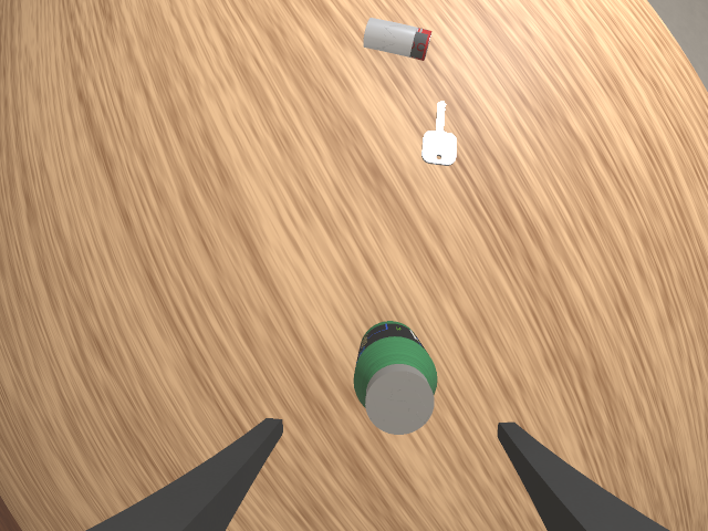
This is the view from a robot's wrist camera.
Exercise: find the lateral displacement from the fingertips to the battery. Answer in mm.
4 mm to the right
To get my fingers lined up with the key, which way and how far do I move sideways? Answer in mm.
36 mm to the right
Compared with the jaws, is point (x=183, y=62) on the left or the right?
left
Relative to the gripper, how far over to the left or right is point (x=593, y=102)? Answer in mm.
180 mm to the right
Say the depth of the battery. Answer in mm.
approximately 259 mm
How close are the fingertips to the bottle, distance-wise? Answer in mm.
approximately 42 mm
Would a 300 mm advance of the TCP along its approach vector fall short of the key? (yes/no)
no
